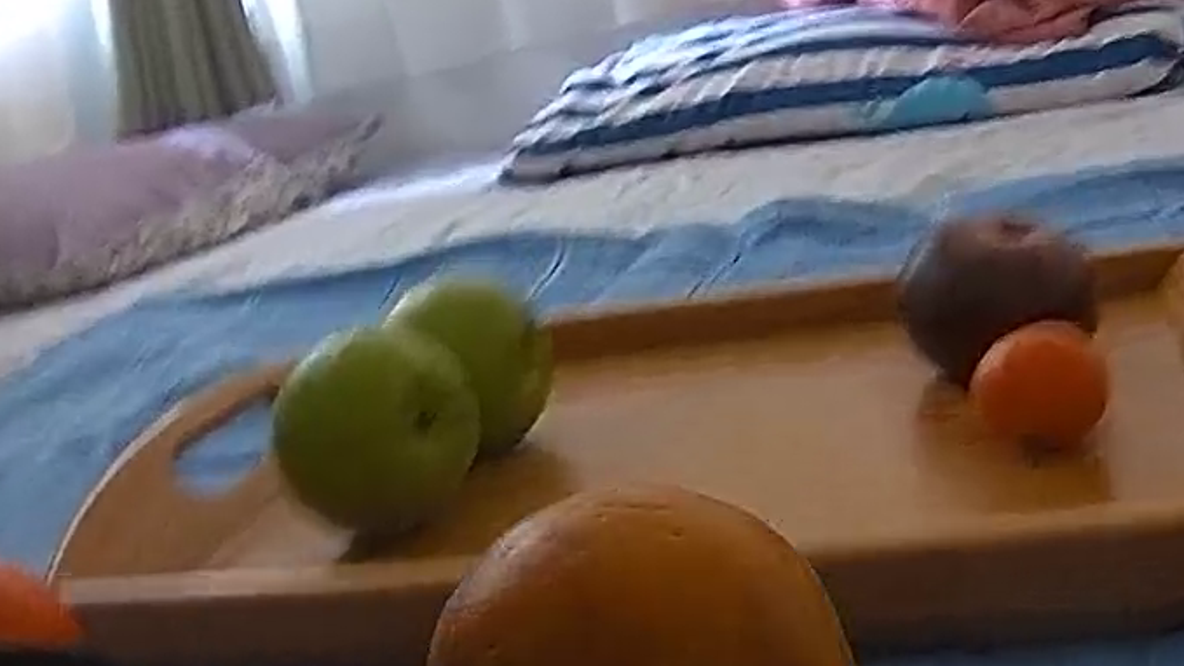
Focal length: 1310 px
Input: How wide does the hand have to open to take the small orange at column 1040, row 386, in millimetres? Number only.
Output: 34
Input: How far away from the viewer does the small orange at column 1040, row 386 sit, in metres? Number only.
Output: 0.312
